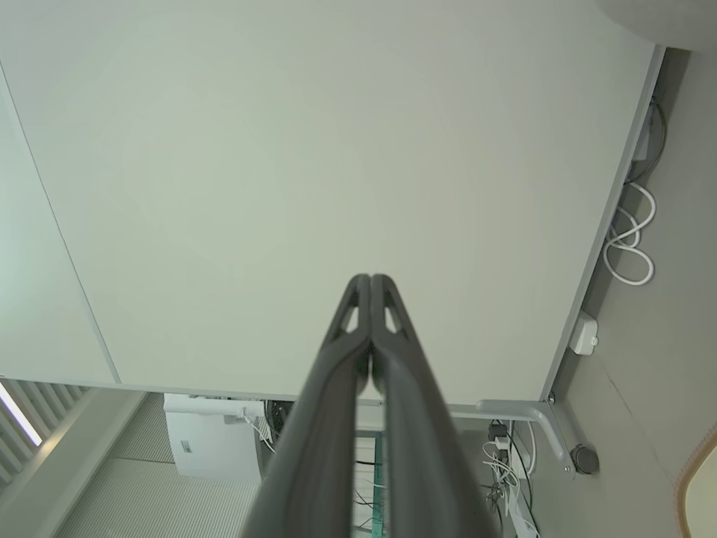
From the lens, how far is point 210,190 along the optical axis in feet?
2.394

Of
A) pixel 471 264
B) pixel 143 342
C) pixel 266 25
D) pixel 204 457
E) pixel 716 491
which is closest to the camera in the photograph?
pixel 716 491

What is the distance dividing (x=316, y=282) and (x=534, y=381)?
0.629 metres

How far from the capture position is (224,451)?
1262 mm

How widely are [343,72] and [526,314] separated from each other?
64.4 cm

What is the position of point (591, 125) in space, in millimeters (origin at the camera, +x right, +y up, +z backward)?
(417, 256, -624)

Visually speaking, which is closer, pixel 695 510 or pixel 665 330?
pixel 695 510

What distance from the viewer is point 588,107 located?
2.001 feet

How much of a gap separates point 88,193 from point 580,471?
1239mm

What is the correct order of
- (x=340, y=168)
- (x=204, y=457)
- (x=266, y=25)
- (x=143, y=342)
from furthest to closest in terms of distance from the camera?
(x=204, y=457) > (x=143, y=342) > (x=340, y=168) > (x=266, y=25)

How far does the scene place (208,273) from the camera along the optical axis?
2.716 ft

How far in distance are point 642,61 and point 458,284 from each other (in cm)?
51.5

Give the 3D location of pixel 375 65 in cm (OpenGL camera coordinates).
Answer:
(2.8, 34.1, -60.4)

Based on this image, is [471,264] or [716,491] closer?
[716,491]

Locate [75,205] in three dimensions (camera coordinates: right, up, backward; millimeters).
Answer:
(-582, 130, -759)

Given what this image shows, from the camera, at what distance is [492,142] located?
0.651 m

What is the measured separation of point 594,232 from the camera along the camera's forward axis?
28.50 inches

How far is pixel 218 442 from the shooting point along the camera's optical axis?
1.242 m

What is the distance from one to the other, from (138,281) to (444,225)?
2.279 feet

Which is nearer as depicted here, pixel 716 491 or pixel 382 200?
pixel 716 491

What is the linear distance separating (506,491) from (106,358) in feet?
4.742

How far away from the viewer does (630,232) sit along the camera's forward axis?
0.713m

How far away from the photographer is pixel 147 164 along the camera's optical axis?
70.7cm
